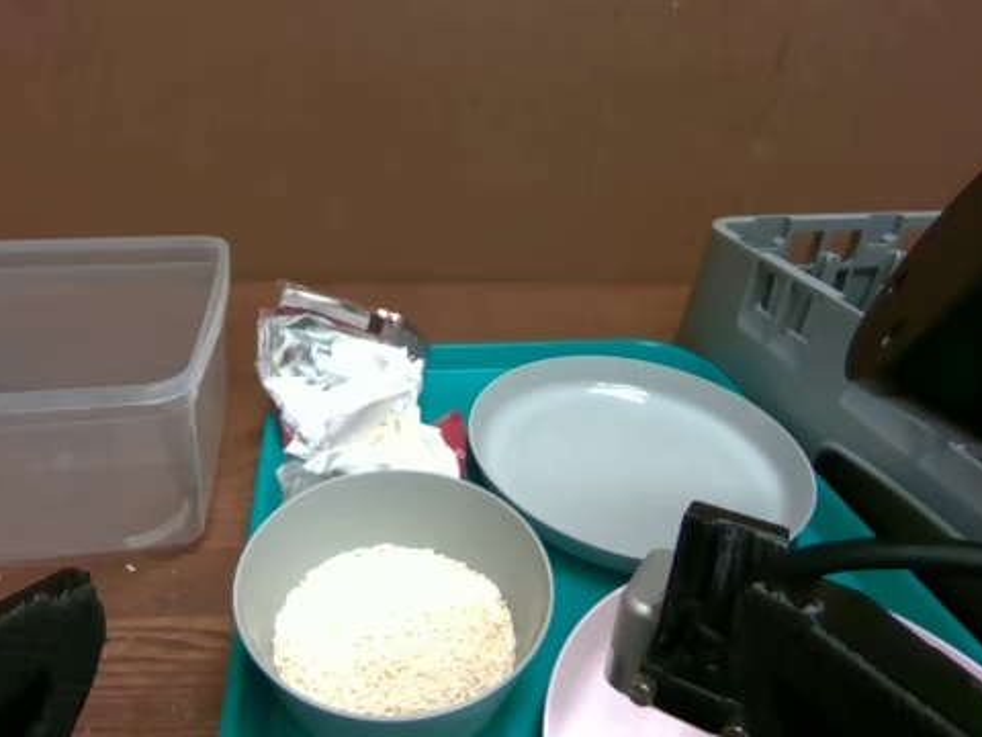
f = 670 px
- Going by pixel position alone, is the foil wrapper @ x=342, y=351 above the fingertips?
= yes
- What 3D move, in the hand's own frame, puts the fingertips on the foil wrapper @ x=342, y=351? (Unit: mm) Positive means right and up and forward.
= (-46, -89, 284)
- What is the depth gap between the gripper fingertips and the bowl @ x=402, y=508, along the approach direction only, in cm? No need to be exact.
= 17
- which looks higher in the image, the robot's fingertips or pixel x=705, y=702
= the robot's fingertips
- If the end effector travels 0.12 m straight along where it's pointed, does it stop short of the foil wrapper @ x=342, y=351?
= yes
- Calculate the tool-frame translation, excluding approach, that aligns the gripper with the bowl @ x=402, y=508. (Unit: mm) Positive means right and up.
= (-8, -117)
